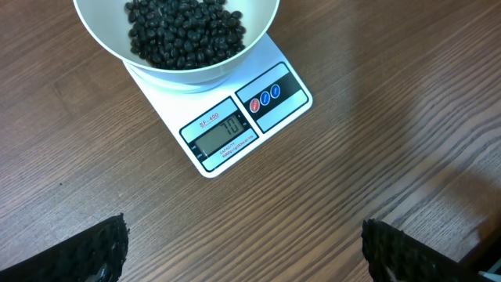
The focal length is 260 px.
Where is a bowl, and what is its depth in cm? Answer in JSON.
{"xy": [103, 15], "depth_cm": 22.0}
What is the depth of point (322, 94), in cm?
30.9
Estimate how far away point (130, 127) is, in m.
0.28
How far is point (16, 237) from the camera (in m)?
0.26
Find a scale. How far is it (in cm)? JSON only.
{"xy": [221, 120], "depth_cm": 27.2}
